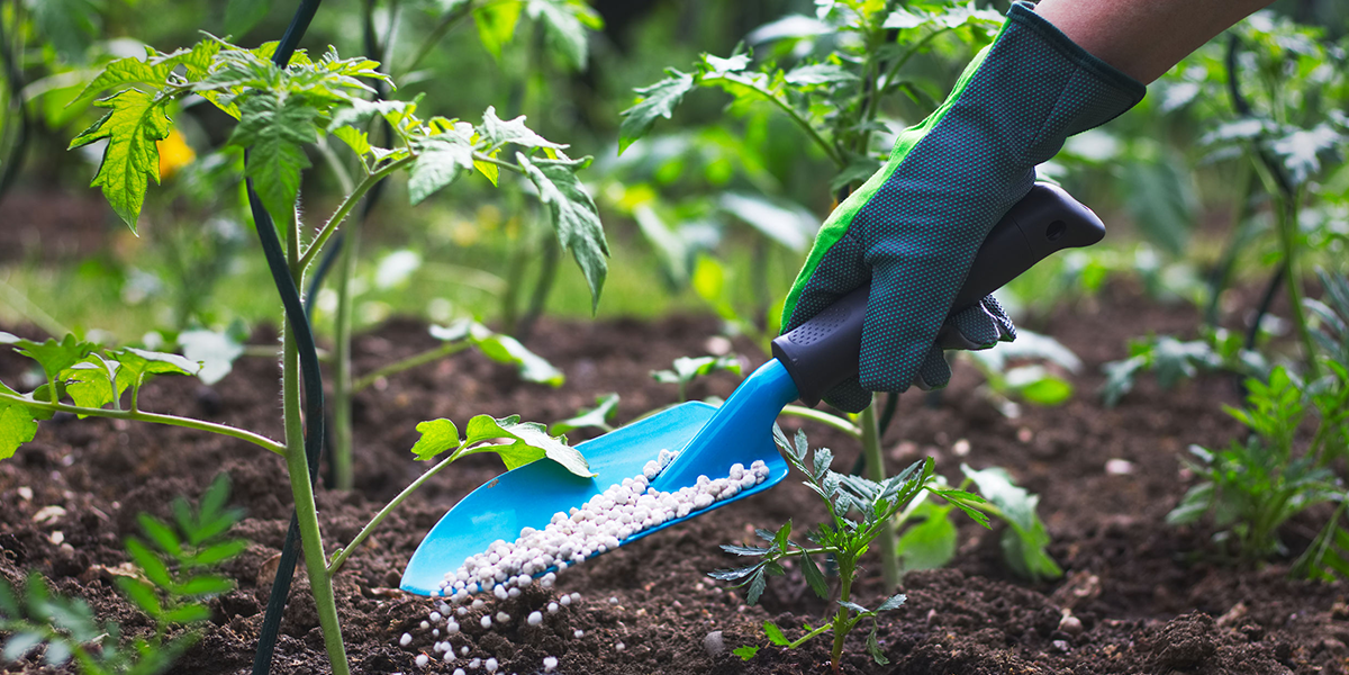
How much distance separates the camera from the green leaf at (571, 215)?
42.2 cm
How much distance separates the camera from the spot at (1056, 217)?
47.1 cm
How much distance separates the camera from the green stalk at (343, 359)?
64.5 cm
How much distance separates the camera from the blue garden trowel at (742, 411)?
48.9 cm
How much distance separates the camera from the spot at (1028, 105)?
46.0 cm
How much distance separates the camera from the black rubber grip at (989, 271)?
47.8 cm
